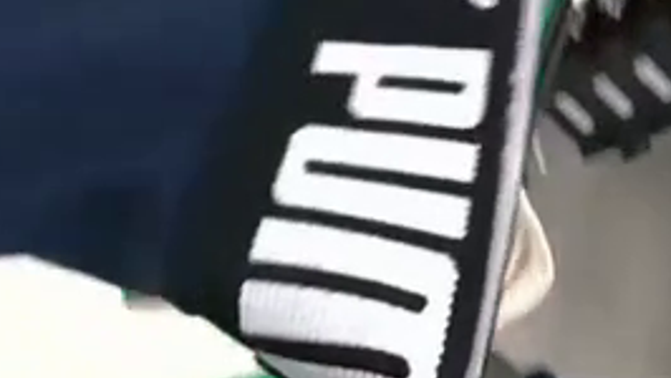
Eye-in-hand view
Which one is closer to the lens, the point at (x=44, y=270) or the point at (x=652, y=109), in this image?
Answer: the point at (x=44, y=270)
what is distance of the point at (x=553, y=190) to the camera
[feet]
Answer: I'd say 5.8 feet.
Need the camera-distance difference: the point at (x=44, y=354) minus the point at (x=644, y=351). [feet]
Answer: Roughly -4.9 feet.
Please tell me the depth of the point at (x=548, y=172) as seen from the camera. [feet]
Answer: I'd estimate 5.8 feet.
